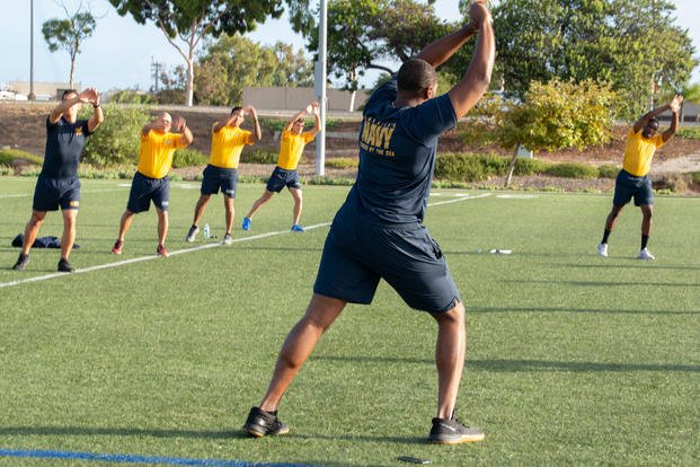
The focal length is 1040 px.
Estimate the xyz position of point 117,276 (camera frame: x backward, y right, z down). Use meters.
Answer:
(-12.04, -2.68, 0.50)

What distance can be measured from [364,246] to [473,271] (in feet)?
27.2

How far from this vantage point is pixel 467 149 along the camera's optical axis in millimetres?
60312

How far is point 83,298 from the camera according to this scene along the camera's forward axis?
10367 mm

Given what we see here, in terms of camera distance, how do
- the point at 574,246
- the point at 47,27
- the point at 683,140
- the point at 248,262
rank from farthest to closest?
the point at 47,27 → the point at 683,140 → the point at 574,246 → the point at 248,262

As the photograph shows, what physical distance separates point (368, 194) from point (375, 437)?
1323mm

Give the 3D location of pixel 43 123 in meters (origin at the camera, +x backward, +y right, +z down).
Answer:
(-63.97, -18.81, -6.74)

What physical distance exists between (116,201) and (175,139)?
465 inches

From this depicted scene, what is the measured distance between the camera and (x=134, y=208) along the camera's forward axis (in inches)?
558

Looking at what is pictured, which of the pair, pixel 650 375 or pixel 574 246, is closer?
pixel 650 375

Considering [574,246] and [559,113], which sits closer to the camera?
[574,246]

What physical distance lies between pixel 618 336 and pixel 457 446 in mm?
3822

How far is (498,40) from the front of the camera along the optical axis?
61281 millimetres

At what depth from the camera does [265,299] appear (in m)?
10.7

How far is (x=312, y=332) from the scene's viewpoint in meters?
5.56

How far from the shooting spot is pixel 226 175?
16438mm

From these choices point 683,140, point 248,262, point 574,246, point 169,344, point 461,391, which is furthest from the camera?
point 683,140

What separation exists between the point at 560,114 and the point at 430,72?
40.8 m

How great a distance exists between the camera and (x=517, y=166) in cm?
4981

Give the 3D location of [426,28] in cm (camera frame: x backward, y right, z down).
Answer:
(-6669, 490, -1309)

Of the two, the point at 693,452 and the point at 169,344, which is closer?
the point at 693,452

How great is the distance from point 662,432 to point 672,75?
60.3 meters

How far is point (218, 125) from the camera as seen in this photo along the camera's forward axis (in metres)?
16.4
